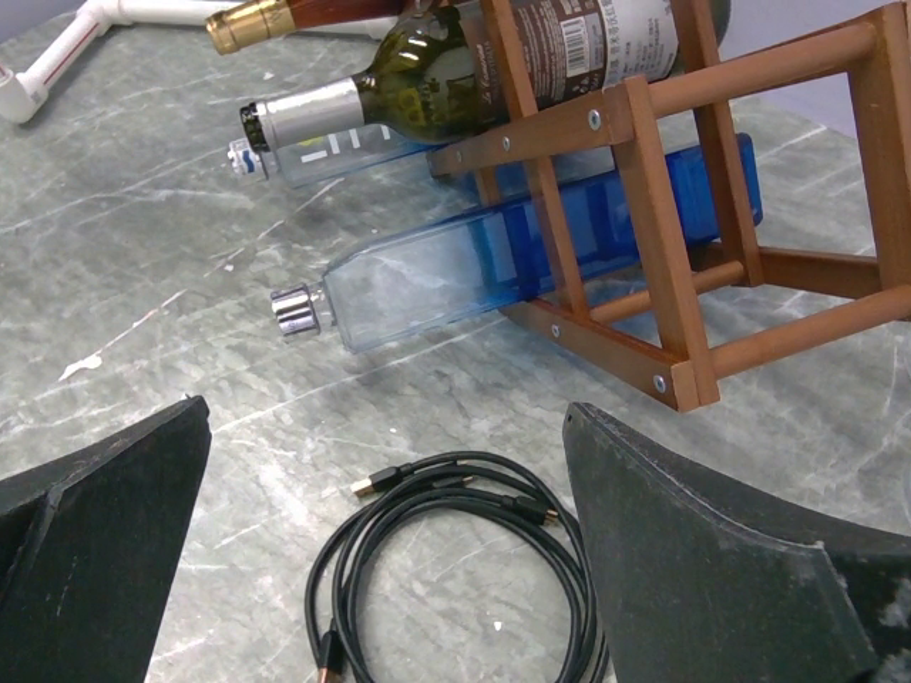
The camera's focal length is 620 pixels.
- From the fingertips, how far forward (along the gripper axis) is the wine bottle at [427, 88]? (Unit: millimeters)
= 251
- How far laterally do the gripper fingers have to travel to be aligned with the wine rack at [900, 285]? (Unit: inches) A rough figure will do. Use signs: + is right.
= 8
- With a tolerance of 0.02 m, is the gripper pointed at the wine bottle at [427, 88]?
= no
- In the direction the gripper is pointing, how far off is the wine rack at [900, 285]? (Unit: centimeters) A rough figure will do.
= 10
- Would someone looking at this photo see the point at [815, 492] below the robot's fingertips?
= yes
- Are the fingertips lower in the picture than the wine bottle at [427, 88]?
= yes
